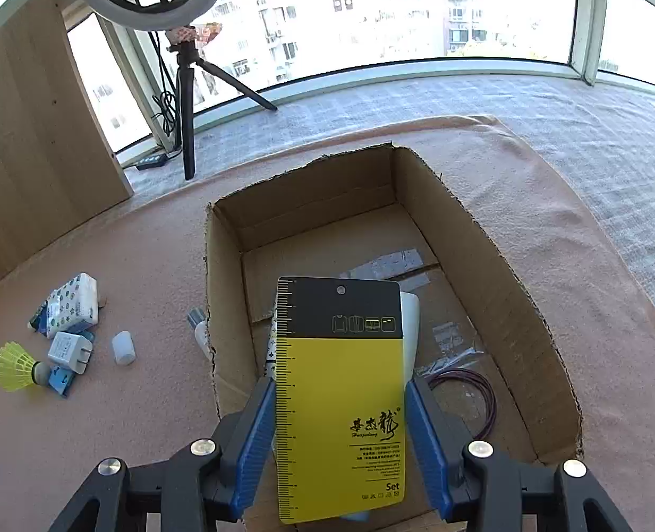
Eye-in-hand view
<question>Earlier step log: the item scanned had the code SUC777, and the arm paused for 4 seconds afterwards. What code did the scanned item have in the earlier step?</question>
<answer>The scanned item had the code SUC777.</answer>
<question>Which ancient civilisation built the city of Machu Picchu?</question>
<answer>Machu Picchu was built by the Inca in the fifteenth century.</answer>
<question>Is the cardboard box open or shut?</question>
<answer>Open at the top</answer>
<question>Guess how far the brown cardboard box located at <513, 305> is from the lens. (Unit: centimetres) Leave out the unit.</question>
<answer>16.4</answer>
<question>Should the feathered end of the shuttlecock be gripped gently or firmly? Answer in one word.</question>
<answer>Gently</answer>
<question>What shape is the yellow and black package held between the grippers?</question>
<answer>A flat, upright rectangle</answer>
